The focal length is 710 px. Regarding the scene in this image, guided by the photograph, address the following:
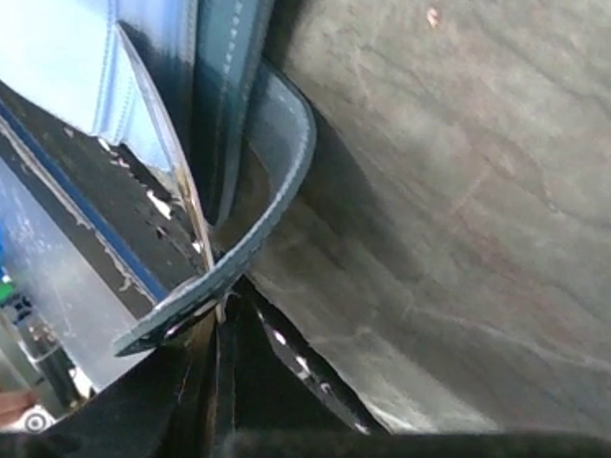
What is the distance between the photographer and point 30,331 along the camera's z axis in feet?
2.28

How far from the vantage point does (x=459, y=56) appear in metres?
0.09

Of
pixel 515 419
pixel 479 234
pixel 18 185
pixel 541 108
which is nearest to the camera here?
pixel 541 108

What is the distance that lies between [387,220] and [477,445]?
0.09m

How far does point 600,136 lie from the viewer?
0.08m

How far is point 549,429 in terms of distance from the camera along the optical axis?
0.12 meters

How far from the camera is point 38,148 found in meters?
0.27

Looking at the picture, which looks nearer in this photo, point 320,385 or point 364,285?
point 364,285

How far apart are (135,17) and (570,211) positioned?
77 millimetres

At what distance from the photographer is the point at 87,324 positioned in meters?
0.44

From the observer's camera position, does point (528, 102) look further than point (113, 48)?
No

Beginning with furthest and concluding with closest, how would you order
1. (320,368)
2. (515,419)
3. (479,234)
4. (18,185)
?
1. (18,185)
2. (320,368)
3. (515,419)
4. (479,234)

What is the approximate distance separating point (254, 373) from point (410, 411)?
0.07 meters

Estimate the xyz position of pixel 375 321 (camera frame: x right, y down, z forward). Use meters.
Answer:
(0.014, 0.018, 0.143)

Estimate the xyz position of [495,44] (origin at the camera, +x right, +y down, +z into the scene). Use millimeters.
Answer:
(21, -21, 81)

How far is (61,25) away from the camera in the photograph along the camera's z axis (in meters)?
0.14

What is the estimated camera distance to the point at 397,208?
0.11 m

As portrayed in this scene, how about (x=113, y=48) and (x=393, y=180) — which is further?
(x=113, y=48)

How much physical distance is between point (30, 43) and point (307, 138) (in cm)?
7.2

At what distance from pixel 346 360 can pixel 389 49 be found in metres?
0.09

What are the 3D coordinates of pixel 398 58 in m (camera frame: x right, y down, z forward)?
(0.012, -0.022, 0.093)

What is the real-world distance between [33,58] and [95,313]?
25.3cm

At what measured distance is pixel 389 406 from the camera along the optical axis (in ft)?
0.54
